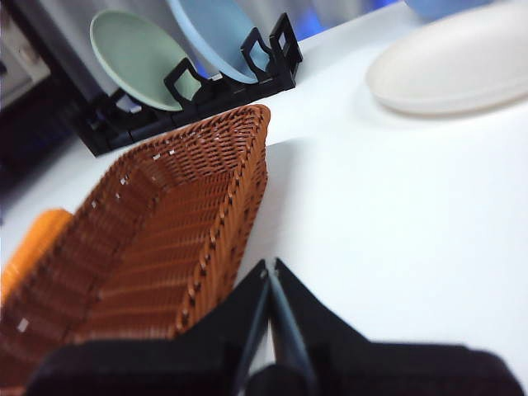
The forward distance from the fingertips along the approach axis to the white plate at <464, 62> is 12.4 inches.
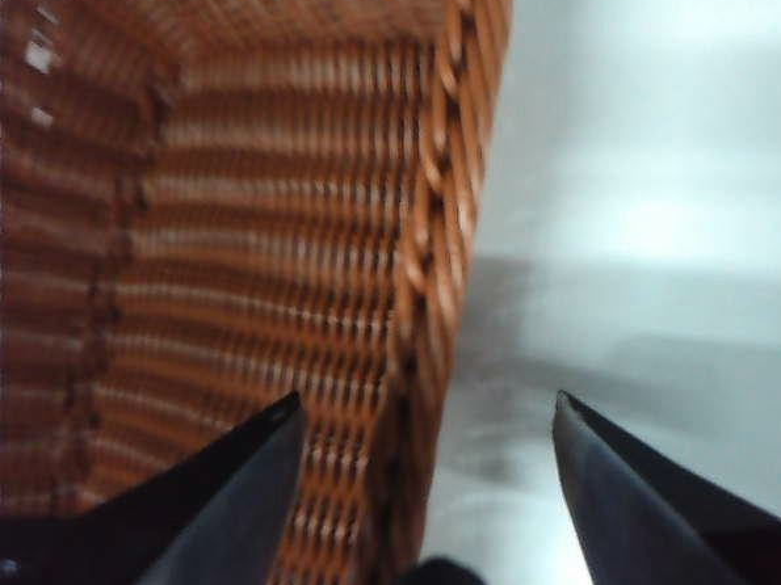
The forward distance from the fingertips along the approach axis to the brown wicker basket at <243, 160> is 4.6 inches.
